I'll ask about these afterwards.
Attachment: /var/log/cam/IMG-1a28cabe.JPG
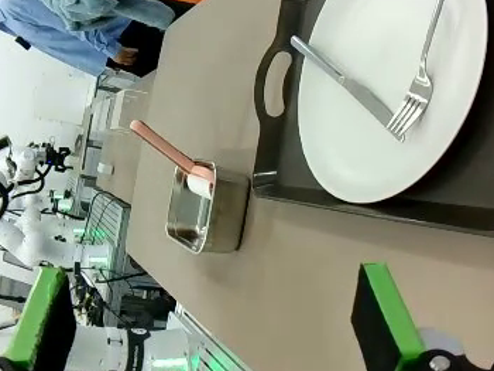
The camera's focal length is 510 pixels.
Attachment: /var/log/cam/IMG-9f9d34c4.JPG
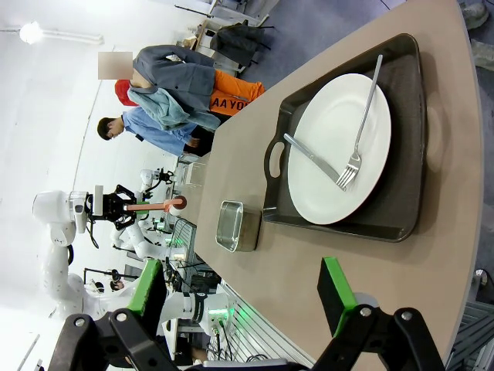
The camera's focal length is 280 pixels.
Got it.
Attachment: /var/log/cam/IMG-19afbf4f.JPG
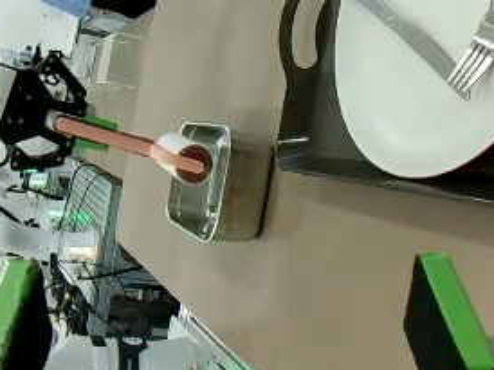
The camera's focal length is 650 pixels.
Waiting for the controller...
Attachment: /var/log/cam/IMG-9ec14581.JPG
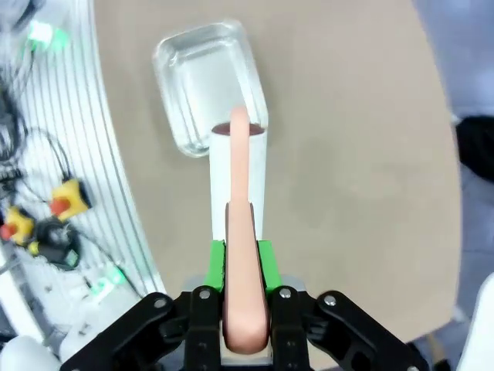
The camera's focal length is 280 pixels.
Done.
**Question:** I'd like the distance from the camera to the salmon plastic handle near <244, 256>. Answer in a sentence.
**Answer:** The depth is 0.128m.

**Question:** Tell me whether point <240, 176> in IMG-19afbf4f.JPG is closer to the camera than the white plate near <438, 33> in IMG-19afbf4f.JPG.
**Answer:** no

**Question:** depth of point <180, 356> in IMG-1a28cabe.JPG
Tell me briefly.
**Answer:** About 1.128m from the camera.

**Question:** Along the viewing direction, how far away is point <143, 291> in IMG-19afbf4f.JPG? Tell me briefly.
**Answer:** Estimated at 2.416m.

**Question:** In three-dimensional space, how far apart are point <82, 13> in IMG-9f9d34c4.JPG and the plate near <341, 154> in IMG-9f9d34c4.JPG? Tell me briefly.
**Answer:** About 4.870m.

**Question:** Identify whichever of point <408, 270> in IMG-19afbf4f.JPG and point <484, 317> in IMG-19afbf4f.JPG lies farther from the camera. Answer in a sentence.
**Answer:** The more distant is point <408, 270> in IMG-19afbf4f.JPG.

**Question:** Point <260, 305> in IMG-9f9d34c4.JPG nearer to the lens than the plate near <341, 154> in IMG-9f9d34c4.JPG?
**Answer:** no

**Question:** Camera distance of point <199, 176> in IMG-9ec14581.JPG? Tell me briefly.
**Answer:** Looks like 0.442m.

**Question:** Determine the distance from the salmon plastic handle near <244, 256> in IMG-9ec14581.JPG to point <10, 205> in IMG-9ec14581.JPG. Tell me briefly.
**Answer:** ~0.836m

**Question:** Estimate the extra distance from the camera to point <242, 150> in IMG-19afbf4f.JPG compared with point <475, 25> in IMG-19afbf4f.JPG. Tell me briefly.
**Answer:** by 0.251m

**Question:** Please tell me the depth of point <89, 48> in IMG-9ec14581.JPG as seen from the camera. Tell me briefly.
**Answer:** Depth: 0.539m.

